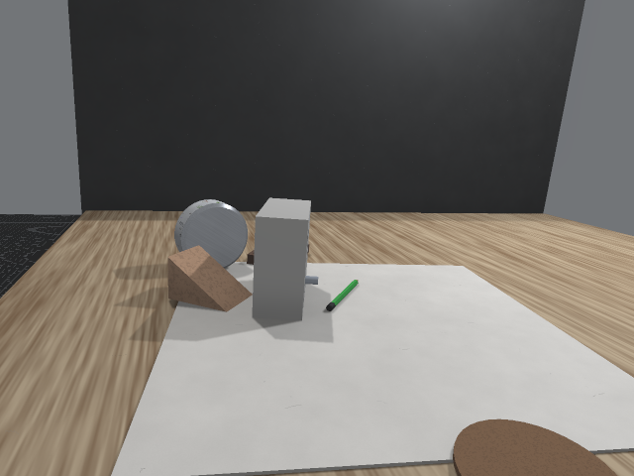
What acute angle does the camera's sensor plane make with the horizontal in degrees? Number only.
76

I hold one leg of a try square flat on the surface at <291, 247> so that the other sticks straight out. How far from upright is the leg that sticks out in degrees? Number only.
90

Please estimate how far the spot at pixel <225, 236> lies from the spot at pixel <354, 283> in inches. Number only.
7

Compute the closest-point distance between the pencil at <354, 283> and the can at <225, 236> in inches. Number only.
6

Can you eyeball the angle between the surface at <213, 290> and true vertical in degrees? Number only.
57

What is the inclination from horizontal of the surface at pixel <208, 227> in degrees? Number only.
90

